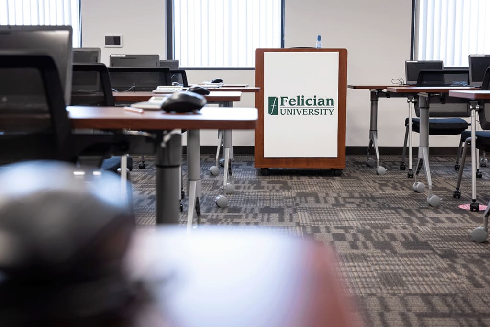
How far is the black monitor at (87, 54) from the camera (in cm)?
389.5
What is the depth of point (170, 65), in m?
5.316
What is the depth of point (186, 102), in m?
1.312
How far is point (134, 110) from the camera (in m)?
1.368
